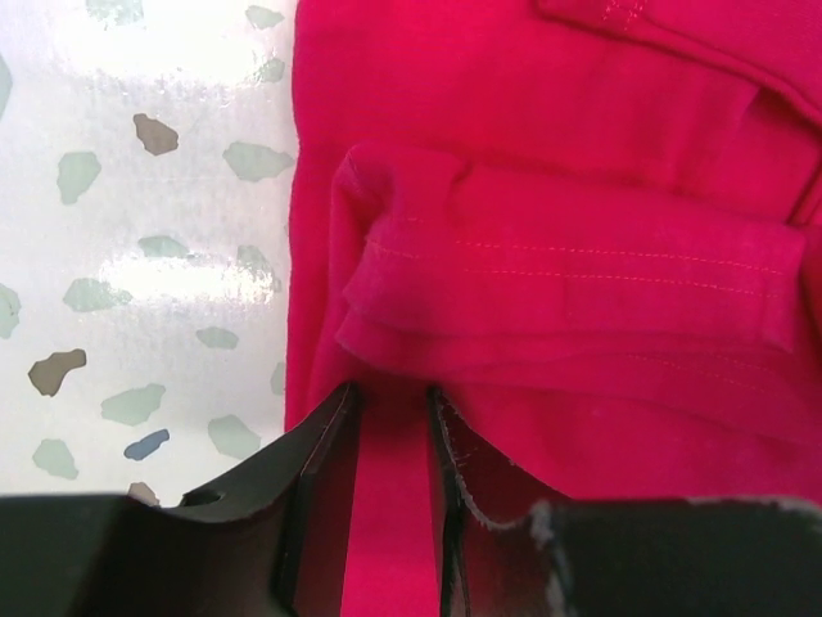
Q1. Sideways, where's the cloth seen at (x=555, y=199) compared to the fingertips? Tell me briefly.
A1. Just about 4.3 cm right.

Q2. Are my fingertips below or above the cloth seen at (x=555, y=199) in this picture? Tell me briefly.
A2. In the picture, the fingertips are below the cloth seen at (x=555, y=199).

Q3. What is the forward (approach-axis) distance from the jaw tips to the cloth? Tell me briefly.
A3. 2.4 cm forward.

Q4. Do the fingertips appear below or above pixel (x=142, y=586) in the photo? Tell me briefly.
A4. In the photo, the fingertips are above pixel (x=142, y=586).

